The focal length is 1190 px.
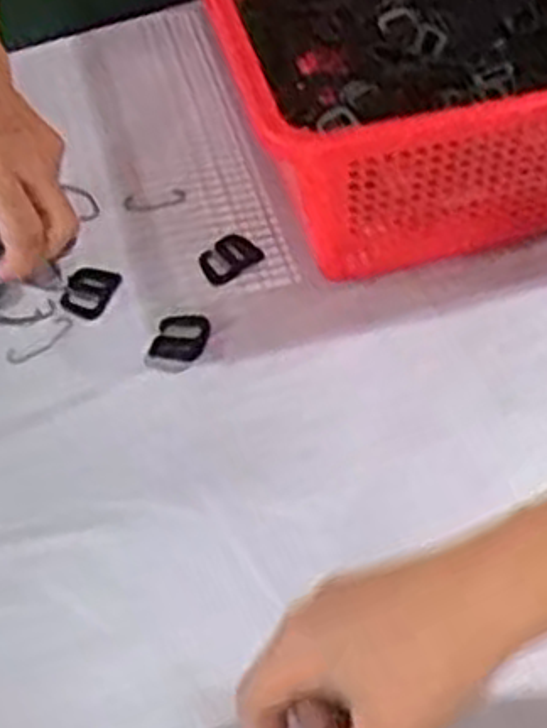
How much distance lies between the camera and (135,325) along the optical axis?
0.61 m

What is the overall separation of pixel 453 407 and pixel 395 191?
10.6cm

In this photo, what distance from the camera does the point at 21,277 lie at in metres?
0.63

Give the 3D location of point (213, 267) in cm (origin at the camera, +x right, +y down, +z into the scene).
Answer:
(-3.2, -5.1, 63.6)

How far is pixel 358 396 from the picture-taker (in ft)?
1.88

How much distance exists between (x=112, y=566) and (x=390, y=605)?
6.58 inches

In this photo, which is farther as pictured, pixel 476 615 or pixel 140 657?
pixel 140 657

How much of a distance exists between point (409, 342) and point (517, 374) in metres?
0.06

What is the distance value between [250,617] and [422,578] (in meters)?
0.13

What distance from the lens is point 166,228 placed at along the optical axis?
668mm

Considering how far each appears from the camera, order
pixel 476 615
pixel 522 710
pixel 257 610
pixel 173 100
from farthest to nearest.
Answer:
1. pixel 173 100
2. pixel 257 610
3. pixel 522 710
4. pixel 476 615

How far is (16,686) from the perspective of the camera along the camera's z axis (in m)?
0.49

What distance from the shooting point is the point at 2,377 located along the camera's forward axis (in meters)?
0.60

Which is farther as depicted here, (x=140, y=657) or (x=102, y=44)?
(x=102, y=44)

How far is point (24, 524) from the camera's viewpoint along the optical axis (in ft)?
1.77

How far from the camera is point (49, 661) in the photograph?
0.49 m

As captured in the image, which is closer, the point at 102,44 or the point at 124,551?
the point at 124,551

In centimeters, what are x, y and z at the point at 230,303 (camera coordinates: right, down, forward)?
(-2.2, -3.2, 61.7)

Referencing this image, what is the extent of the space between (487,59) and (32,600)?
42.3 centimetres

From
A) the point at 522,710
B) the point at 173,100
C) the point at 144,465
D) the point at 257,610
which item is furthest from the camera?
the point at 173,100

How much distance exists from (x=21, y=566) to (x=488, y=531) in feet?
0.75

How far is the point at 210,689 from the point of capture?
1.560 ft

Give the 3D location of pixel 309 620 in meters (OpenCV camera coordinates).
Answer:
(0.013, 0.089, 0.415)
